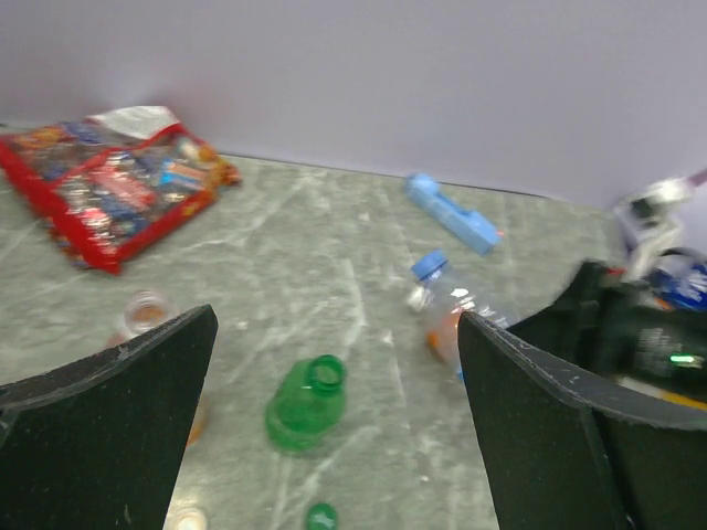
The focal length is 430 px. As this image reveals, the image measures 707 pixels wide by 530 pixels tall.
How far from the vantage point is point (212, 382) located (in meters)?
0.45

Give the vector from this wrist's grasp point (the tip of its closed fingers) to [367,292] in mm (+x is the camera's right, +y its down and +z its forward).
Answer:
(26, 14, 420)

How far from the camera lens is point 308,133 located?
2.081 ft

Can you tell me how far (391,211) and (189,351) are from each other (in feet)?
1.85

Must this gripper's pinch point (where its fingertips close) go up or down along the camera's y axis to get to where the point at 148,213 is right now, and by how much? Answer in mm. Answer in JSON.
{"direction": "up", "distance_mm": 79}

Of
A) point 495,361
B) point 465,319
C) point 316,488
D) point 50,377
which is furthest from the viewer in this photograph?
point 316,488

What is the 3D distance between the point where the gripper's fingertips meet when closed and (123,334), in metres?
0.15

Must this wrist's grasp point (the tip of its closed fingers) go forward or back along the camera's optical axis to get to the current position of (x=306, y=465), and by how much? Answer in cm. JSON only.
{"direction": "forward", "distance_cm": 27.8}

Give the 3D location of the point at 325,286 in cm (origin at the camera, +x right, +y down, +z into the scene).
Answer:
(-3.4, 2.4, 55.4)

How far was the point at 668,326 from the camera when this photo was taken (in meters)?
0.29

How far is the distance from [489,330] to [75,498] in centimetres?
10.1

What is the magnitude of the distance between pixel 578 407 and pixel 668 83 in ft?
2.52

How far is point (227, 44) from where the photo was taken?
50.9 cm

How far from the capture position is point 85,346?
427 millimetres

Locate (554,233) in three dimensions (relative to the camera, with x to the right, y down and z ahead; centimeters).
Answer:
(35.9, -6.1, 76.6)

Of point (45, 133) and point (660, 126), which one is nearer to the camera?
point (45, 133)

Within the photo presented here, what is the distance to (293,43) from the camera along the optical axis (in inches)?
20.41

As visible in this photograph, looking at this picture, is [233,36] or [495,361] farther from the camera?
[233,36]

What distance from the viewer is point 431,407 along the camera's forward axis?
0.51 m

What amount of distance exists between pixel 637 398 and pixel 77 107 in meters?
0.66

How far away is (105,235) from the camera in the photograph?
45.7 cm

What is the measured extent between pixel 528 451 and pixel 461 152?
67.3 cm

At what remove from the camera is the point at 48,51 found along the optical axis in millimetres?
487

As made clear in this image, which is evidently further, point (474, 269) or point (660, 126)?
point (660, 126)

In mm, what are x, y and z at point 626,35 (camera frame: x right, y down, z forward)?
(361, -305, 561)

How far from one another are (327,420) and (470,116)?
500 millimetres

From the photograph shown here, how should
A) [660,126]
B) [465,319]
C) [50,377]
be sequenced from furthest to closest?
[660,126], [465,319], [50,377]
